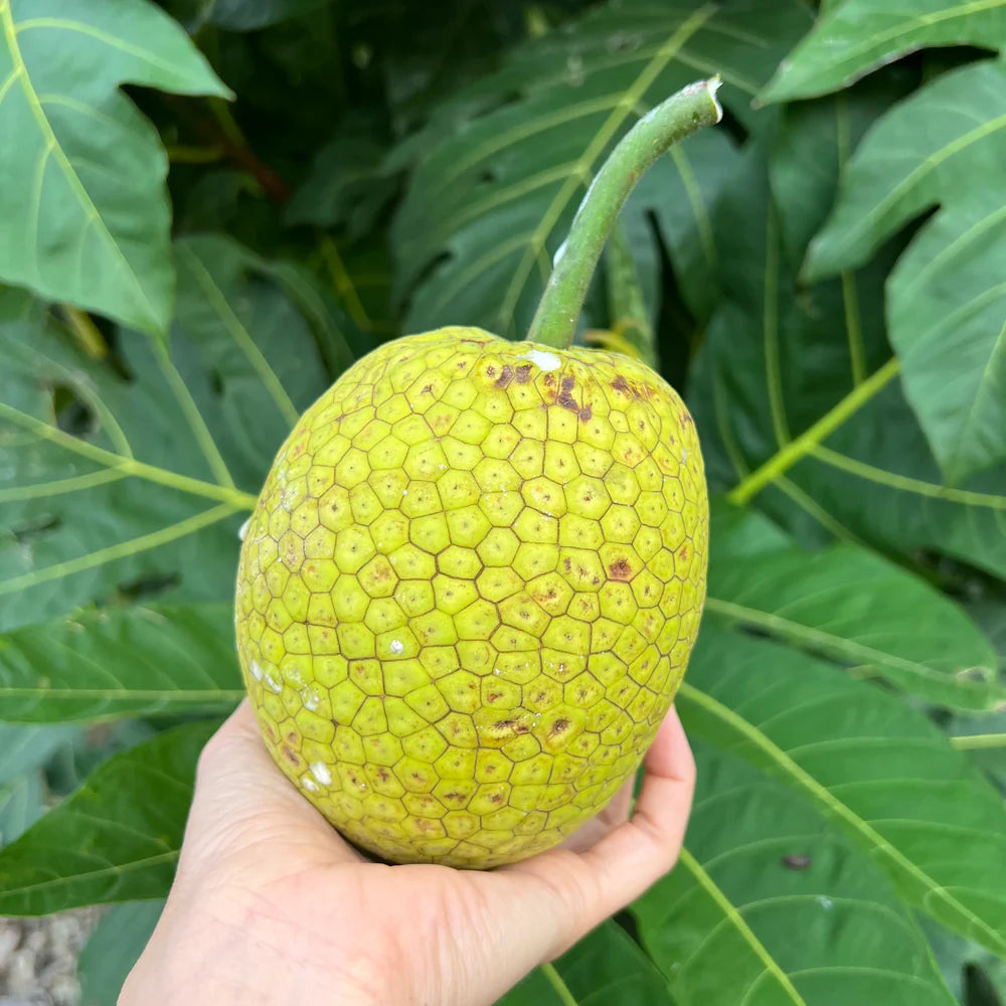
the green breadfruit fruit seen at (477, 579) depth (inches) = 12.6
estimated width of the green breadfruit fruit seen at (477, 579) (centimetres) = 11.7
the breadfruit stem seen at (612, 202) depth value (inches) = 13.9
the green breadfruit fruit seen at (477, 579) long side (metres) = 0.212
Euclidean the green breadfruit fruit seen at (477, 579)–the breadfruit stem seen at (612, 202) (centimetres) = 11.3
